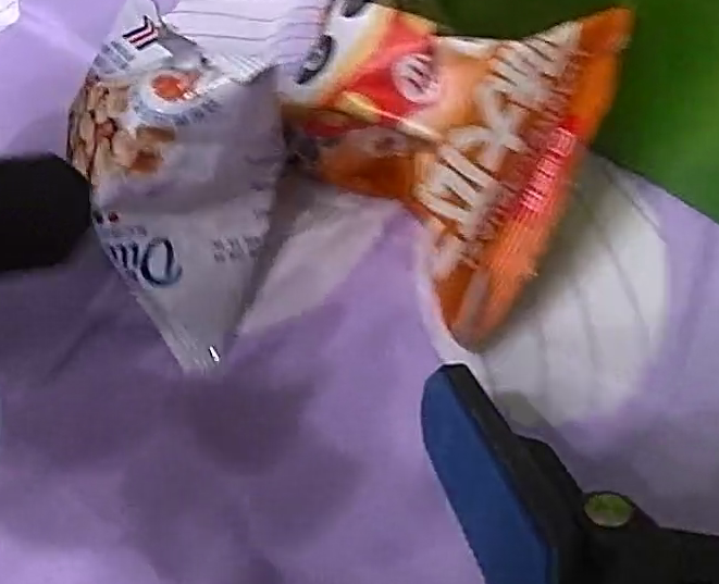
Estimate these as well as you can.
> What's the 3D distance the point at (191,459) to the point at (614,239)?
It comes to 5 in.
> How far off is the point at (501,186) from whoever took this picture?
It's 5 in away.
> Estimate the distance from the camera to the orange packet at pixel (487,185).
The depth is 5 in.
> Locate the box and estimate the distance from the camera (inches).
I can't tell, because I don't see any box.
> Locate the nut packet and estimate the distance from the camera (inches).
(183,163), 6 in
